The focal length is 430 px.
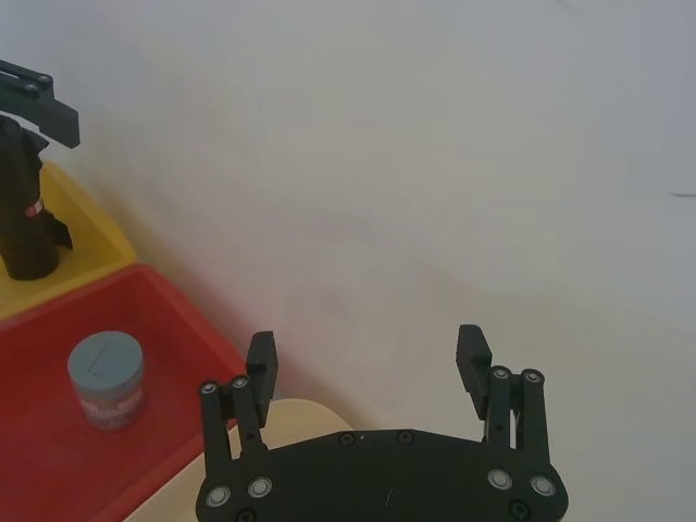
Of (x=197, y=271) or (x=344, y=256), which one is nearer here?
(x=344, y=256)

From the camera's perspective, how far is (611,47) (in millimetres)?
164

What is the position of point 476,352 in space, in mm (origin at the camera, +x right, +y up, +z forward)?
(46, -33, 154)

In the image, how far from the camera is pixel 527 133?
19.5 cm

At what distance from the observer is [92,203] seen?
1.400 ft

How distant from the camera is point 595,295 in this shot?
0.673ft

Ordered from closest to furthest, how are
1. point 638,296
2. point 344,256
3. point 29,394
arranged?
point 638,296 < point 344,256 < point 29,394

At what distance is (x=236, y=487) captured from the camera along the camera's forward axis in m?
0.102

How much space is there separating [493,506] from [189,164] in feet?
1.120

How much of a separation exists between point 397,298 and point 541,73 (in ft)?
0.505

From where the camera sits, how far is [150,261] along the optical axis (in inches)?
18.59

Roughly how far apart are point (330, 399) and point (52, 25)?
428mm

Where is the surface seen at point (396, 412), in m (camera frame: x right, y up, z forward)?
(0.036, -0.117, 0.328)

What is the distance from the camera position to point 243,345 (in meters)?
0.424

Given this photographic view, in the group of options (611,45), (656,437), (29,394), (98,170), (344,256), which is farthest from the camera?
(98,170)

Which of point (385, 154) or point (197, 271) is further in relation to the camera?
point (197, 271)

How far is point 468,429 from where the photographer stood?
0.290 metres

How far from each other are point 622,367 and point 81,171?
0.546 m

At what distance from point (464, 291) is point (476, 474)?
0.156m

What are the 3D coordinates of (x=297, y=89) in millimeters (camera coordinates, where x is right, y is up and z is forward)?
(-32, 105, 262)

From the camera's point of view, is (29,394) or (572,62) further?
(29,394)

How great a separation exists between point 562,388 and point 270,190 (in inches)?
9.01

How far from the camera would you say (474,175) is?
0.218 meters
